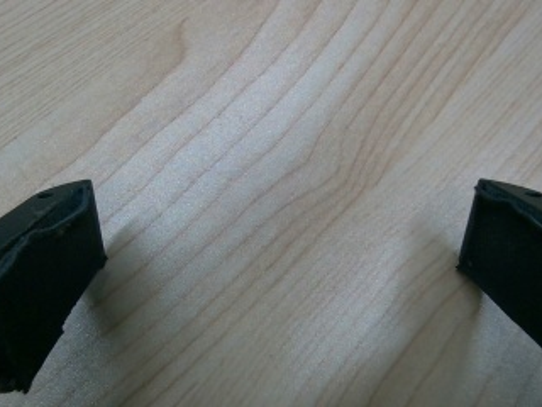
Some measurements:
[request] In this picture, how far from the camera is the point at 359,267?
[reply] 3.7 inches
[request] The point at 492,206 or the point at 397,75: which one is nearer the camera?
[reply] the point at 492,206
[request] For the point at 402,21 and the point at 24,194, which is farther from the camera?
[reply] the point at 402,21
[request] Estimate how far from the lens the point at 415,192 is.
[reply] 4.0 inches
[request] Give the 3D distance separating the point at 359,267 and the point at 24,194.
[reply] 3.7 inches
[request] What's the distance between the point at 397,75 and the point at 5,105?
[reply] 4.8 inches
